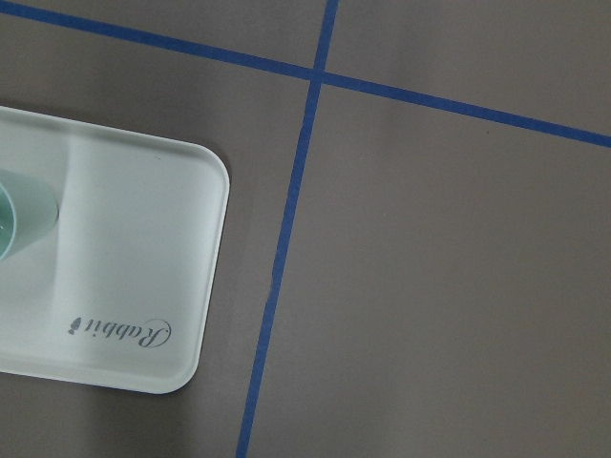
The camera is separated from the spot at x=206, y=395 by 0.408 m.
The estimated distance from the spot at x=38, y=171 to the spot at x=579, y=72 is 0.488 m.
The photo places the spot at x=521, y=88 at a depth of 0.400 m.
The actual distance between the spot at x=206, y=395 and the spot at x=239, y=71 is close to 0.294 m.
